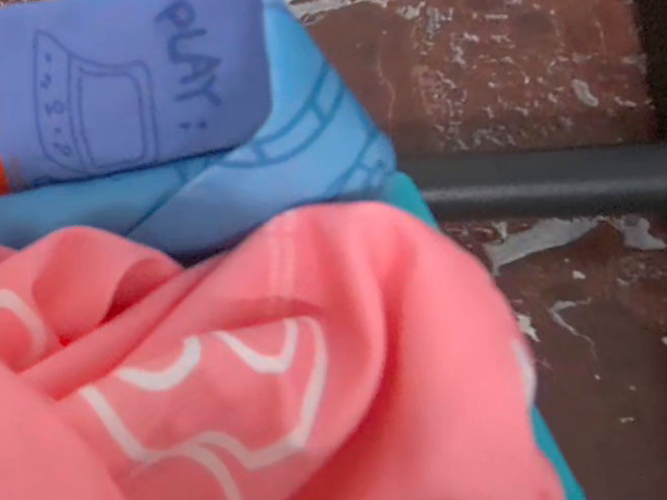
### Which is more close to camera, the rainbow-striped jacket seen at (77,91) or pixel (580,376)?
Comparing how far the rainbow-striped jacket seen at (77,91) and pixel (580,376) are from the camera, the nearer is the rainbow-striped jacket seen at (77,91).

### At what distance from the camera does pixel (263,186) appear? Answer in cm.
The depth at pixel (263,186) is 11.3 cm.

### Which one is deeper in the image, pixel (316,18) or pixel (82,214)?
Comparing pixel (316,18) and pixel (82,214), the more distant object is pixel (316,18).

